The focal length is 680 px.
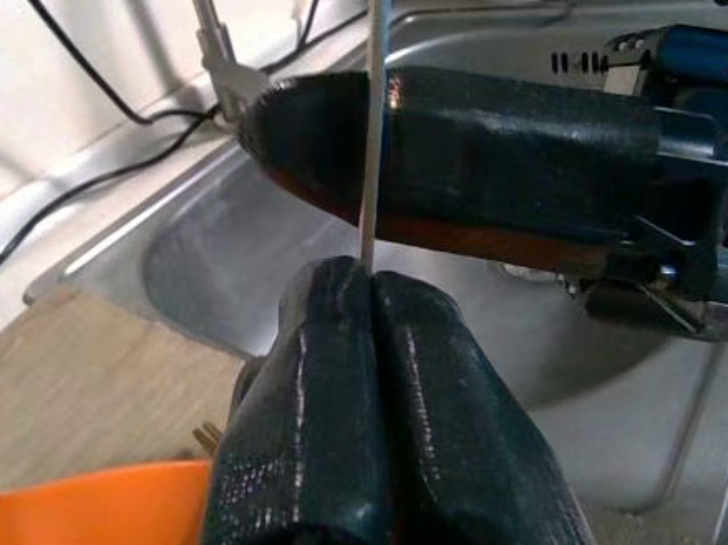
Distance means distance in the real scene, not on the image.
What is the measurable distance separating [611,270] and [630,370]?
18.9 cm

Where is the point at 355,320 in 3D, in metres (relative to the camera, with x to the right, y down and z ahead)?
(-0.001, 0.006, 0.081)

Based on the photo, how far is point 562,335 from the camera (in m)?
0.597

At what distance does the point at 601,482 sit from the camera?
254 millimetres

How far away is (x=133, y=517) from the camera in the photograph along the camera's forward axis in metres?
0.225

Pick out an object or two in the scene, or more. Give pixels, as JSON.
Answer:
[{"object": "thin metal rod", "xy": [380, 57]}]

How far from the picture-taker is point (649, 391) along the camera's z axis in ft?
0.924

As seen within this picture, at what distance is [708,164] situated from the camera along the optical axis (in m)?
0.113

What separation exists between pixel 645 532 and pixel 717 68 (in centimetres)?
16.2

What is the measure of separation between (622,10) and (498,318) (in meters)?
0.304

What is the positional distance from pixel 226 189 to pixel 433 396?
499 mm

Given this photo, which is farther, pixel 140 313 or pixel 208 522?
pixel 140 313

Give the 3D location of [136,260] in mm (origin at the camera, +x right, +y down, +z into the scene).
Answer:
(-158, -8, 458)

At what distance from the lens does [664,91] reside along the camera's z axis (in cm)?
13.4

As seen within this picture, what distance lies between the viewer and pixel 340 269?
0.335 feet

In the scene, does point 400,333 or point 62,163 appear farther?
point 62,163

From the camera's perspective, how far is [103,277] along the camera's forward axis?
1.449ft

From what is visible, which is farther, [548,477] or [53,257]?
[53,257]
